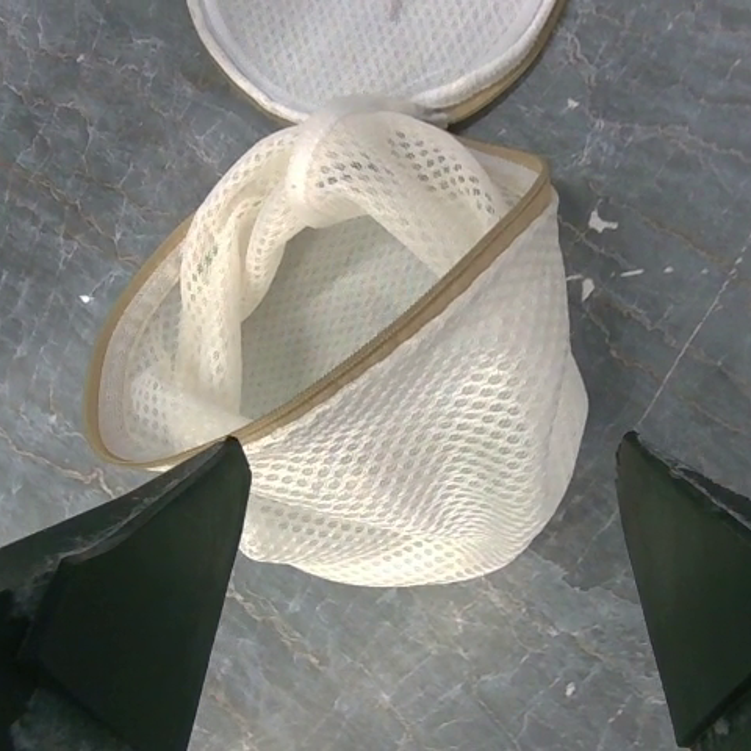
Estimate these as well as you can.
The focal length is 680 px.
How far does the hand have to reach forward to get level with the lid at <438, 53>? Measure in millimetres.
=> 180
